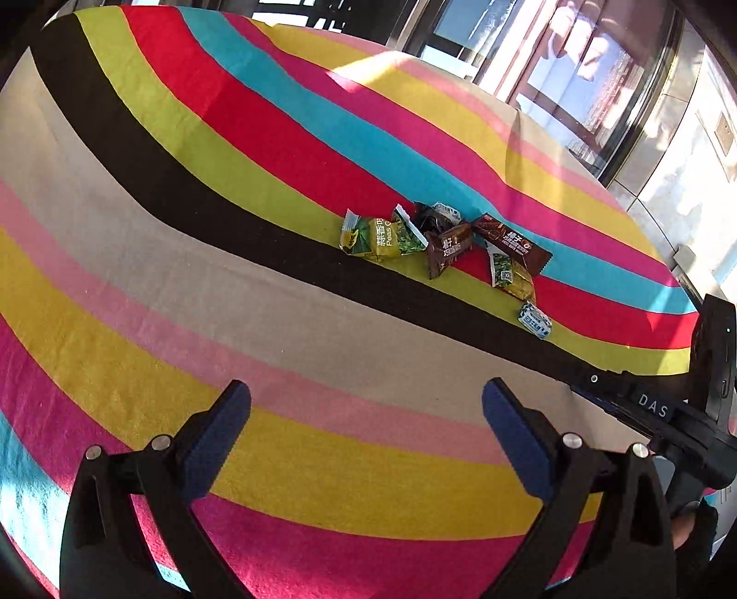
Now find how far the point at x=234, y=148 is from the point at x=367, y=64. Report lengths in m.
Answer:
about 0.198 m
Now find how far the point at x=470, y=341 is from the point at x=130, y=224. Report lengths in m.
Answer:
about 0.255 m
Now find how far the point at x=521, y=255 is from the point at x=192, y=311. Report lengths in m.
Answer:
about 0.281 m
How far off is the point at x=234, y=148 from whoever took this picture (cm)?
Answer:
about 18.9 cm
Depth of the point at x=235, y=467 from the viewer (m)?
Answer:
about 0.093 m
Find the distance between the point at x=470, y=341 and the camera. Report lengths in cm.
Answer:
about 19.3 cm
